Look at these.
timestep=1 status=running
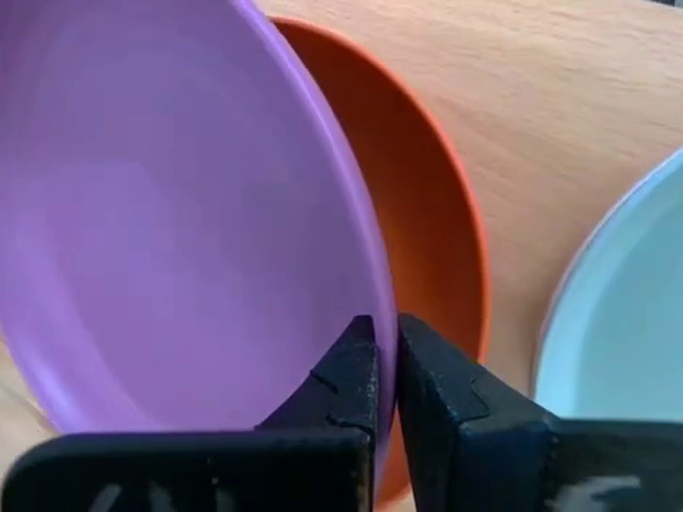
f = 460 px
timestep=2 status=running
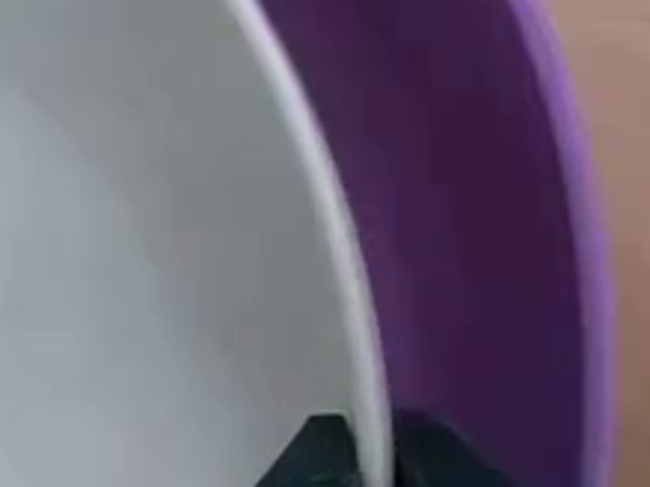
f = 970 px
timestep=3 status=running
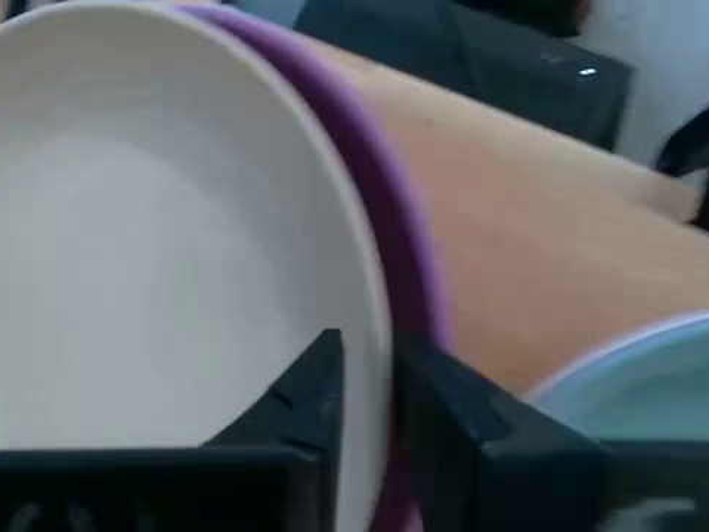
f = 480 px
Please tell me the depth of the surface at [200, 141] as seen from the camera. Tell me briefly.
Depth: 0.135 meters.
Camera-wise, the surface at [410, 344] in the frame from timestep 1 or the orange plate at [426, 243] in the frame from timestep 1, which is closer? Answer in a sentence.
Pretty sure it's the surface at [410, 344] in the frame from timestep 1.
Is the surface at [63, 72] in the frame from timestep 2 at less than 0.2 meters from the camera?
Yes.
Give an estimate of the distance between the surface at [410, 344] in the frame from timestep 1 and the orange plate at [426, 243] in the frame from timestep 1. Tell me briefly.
About 0.093 meters.
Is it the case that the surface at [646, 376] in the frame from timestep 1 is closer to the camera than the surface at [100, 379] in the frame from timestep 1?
Yes.
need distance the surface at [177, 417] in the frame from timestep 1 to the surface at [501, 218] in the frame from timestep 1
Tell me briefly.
roughly 0.138 meters
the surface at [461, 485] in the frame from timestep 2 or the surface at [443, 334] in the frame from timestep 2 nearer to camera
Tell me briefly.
The surface at [461, 485] in the frame from timestep 2.
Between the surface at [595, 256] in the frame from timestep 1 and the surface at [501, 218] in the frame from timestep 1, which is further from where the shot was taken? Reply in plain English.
The surface at [501, 218] in the frame from timestep 1, I'd say.
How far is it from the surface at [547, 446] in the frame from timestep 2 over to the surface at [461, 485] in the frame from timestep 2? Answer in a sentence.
It's about 0.060 meters.
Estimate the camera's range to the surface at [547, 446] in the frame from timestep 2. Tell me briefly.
Estimated at 0.141 meters.
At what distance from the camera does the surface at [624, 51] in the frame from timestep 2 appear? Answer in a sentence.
The camera is 0.147 meters from the surface at [624, 51] in the frame from timestep 2.
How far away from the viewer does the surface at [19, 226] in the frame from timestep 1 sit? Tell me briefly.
Looks like 0.186 meters.
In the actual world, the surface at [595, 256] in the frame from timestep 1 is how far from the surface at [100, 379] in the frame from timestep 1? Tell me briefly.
roughly 0.183 meters
